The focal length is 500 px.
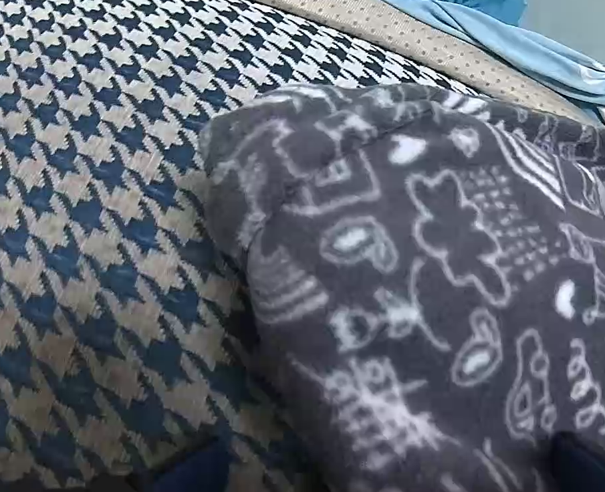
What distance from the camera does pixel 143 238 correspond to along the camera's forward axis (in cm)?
19.1

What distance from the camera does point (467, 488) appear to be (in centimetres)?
10.0

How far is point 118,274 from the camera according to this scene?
0.179 meters

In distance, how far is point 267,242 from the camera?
133mm

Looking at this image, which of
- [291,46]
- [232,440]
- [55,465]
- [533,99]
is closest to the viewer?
[55,465]

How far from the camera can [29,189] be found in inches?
7.48

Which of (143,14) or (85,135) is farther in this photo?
(143,14)

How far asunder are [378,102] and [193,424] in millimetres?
117

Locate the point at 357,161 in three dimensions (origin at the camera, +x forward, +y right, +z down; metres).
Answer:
(0.138, 0.015, -0.024)

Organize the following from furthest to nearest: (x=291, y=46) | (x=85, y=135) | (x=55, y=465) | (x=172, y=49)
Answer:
(x=291, y=46) → (x=172, y=49) → (x=85, y=135) → (x=55, y=465)

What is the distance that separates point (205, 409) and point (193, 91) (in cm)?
16.2

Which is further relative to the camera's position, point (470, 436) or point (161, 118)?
point (161, 118)

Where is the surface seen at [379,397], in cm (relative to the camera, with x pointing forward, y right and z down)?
(11.2, 1.8, 3.5)

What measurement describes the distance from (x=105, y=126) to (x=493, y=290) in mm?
184

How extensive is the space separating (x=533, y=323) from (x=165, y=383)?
11.9 cm

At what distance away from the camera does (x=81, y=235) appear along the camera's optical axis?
0.184 meters

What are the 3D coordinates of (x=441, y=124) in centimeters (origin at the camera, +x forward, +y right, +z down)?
(14.9, 4.2, -3.9)

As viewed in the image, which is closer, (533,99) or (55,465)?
(55,465)

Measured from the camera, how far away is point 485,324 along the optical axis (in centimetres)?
12.1

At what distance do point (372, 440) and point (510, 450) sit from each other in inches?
1.46

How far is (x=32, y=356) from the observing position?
0.152 metres

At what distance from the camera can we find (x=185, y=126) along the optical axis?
232 mm

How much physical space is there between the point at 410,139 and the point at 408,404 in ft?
0.252
